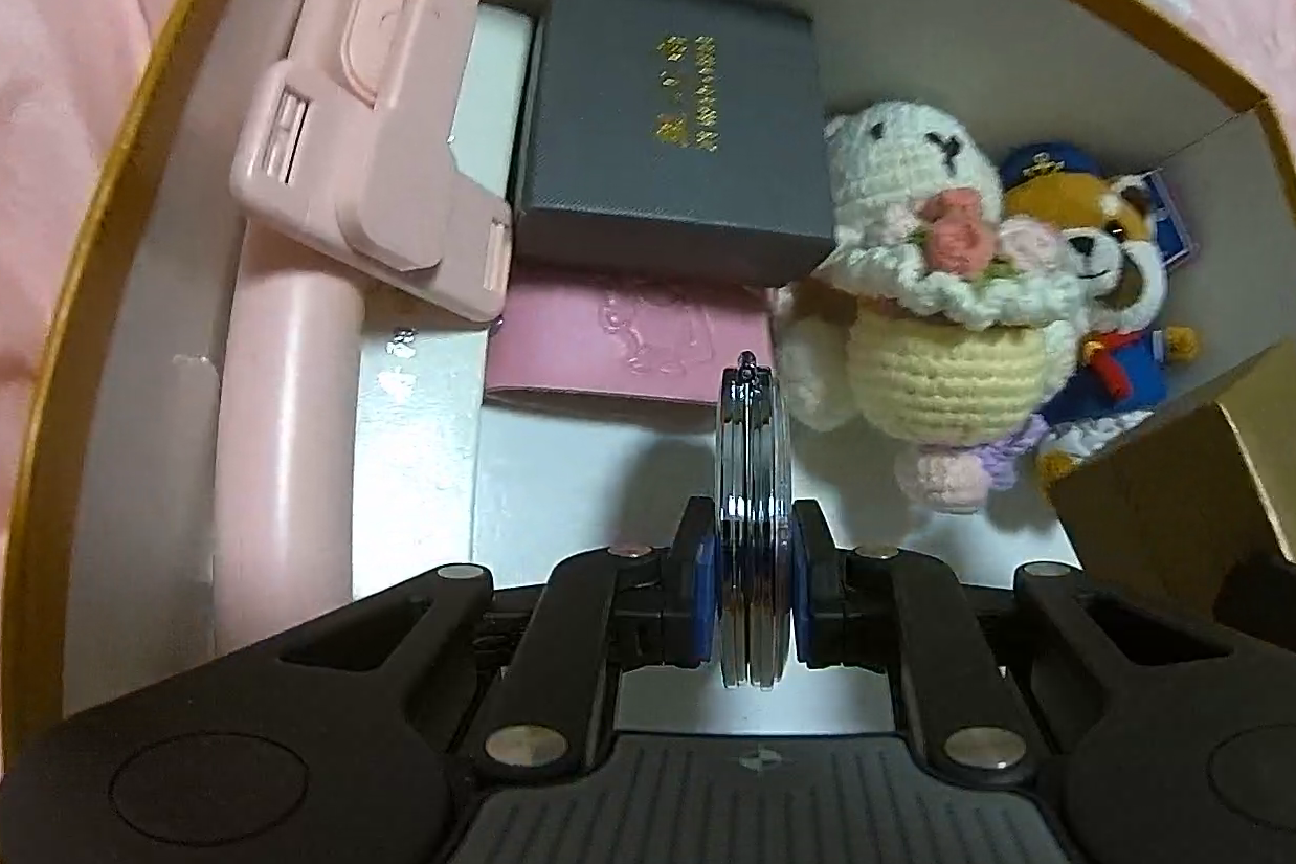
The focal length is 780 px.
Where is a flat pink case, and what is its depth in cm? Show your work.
Position in the image: (619, 347)
Endpoints: (625, 398), (632, 284)
Size in the image = sqrt((632 - 625)**2 + (398 - 284)**2) = 114 px
Physical size ~ 2.9 cm
Depth = focal length * physical size / size in the image = 780 * 2.9 / 114 = 19.8 cm
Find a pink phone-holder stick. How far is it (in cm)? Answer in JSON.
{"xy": [357, 156], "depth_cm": 11.9}
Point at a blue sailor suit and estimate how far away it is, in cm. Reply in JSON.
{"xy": [1125, 377], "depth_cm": 23.3}
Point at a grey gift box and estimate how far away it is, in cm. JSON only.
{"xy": [667, 116], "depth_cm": 17.8}
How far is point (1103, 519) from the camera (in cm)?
13.6
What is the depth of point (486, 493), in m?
0.18
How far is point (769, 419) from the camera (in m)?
0.13
